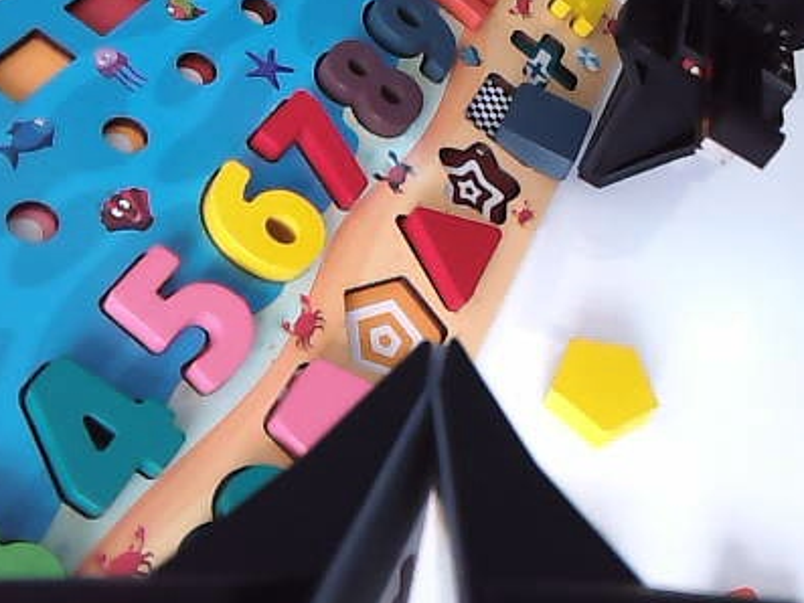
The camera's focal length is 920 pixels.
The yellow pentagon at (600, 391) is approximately 3.4 cm in width.
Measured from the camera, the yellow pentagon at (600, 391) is 30.5 cm away.
